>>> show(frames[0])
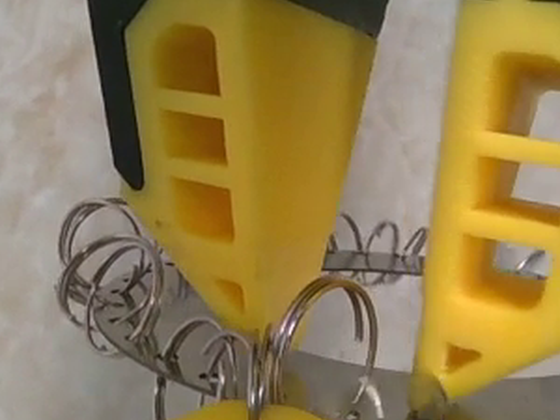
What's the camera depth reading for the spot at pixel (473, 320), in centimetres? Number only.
9.7
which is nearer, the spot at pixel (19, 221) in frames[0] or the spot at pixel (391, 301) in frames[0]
spot at pixel (391, 301) in frames[0]
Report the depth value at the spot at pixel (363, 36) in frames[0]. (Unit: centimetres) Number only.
13.5
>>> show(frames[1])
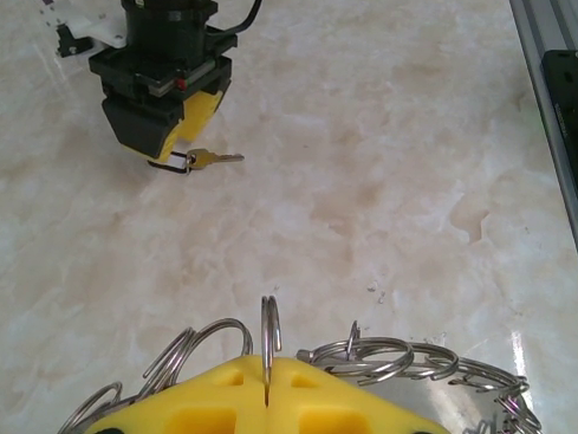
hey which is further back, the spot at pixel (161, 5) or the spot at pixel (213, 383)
spot at pixel (161, 5)
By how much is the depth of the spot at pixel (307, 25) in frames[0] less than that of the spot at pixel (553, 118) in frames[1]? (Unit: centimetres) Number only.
31.7
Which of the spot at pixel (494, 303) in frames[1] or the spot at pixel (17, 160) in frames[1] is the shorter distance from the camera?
spot at pixel (494, 303) in frames[1]
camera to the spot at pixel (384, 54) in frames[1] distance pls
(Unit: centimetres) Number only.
50.1
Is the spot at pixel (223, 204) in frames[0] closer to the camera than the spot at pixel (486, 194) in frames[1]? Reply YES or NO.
YES.
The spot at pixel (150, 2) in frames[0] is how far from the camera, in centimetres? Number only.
10.0
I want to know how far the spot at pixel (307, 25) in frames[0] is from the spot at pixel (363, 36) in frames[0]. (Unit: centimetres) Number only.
2.5
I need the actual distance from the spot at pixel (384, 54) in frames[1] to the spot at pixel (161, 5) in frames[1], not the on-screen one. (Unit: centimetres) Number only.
28.4
